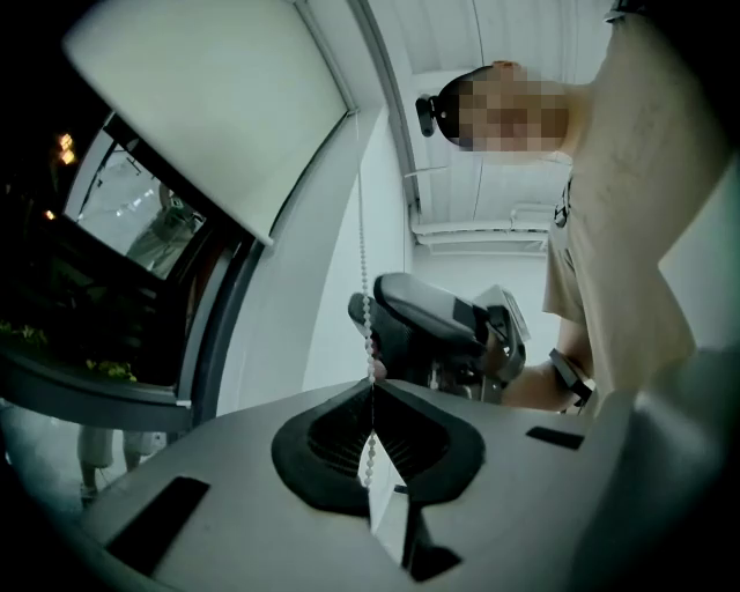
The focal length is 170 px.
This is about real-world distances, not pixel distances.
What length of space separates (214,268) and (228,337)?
158mm

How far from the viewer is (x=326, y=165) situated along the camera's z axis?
49.4 centimetres

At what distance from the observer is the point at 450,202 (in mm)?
1683

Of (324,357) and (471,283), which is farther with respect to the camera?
(471,283)

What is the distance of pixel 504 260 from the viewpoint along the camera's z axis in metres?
1.720

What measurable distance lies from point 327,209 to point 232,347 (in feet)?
1.209

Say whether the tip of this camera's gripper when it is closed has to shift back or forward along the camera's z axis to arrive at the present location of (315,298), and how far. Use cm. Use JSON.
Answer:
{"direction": "forward", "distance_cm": 17.3}

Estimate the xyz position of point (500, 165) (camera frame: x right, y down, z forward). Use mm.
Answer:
(1166, -1170, 1152)

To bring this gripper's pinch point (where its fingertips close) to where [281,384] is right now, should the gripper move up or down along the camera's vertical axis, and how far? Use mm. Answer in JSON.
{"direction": "down", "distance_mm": 86}

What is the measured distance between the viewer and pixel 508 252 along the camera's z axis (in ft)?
5.524

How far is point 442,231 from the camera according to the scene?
169.1cm

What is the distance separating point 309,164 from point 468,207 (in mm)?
1796

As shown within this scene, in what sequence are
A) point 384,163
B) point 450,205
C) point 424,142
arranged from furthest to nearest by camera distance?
point 450,205, point 424,142, point 384,163

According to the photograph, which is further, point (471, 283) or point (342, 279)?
point (471, 283)

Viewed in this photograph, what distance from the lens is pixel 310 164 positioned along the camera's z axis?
1.817 ft

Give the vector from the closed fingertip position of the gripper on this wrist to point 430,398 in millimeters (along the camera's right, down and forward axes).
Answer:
(22, -2, -32)

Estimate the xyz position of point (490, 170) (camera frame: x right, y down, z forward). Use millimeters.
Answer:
(1105, -1152, 1225)

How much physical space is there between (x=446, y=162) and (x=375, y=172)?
1.210 metres

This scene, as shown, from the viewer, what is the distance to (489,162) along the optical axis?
1156 mm

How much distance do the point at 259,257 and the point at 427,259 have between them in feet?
6.180

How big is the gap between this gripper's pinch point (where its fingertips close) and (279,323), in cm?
24.6

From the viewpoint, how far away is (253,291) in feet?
1.141

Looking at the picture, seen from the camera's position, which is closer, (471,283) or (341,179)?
(341,179)

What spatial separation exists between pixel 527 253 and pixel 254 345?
8.259 ft

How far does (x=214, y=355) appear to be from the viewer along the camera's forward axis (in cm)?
28.6

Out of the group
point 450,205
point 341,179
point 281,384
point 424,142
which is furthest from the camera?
point 450,205

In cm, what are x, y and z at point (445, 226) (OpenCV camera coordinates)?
(71.7, -66.5, 154.4)
